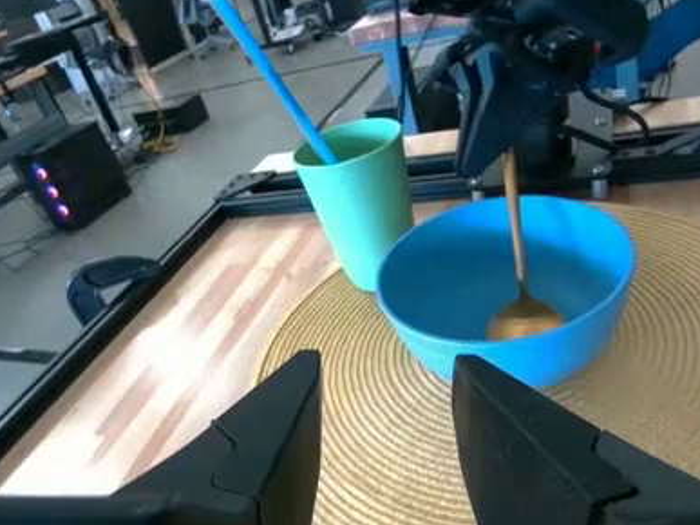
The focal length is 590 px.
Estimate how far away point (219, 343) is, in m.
0.500
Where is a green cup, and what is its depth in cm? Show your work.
Pixel: (359, 187)
Endpoints: (322, 223), (407, 184)
Span in the image = sqrt((407 - 322)^2 + (223 - 184)^2) = 94 px
Actual span ≈ 7.1 cm
Distance from the camera = focal length * actual span / span in the image = 590 * 7.1 / 94 = 44.6 cm
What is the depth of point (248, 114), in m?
4.638
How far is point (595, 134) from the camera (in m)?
0.539
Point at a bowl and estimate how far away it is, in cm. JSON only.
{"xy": [445, 279], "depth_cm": 40.9}
